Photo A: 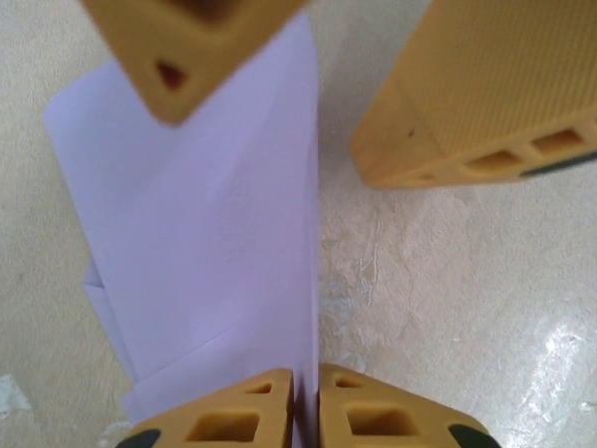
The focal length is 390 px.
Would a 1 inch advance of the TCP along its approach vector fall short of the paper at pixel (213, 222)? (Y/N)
Y.
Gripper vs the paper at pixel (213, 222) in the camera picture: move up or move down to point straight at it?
Up.
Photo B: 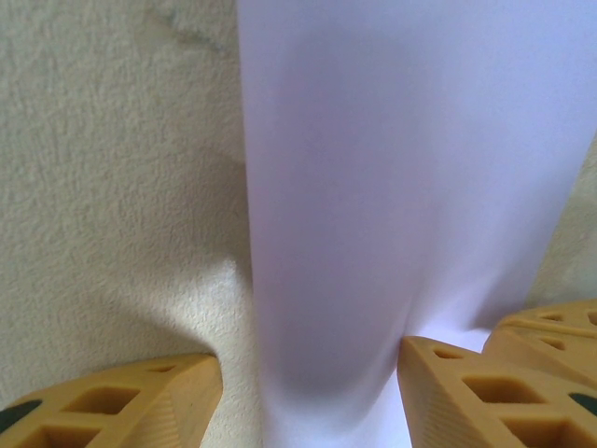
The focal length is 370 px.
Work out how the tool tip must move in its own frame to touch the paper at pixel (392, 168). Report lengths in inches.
Right by 0.7 inches, up by 2.0 inches, back by 0.2 inches.
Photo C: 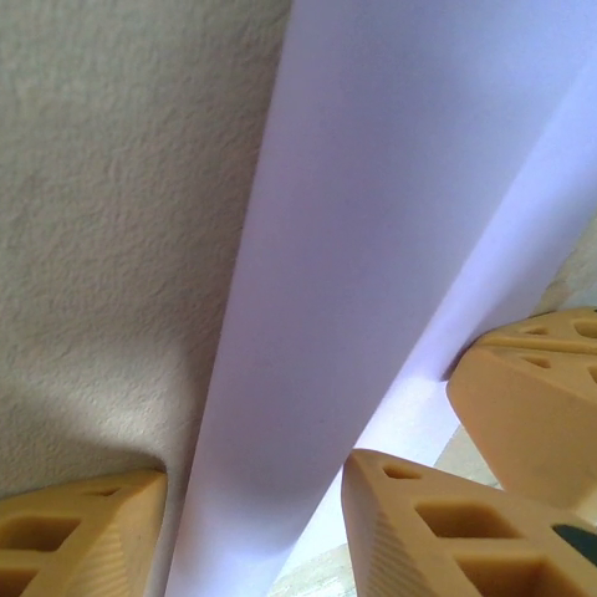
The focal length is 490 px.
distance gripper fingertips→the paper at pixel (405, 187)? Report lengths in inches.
2.6 inches.
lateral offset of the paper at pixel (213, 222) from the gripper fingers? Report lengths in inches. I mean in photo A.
Left by 1.2 inches.
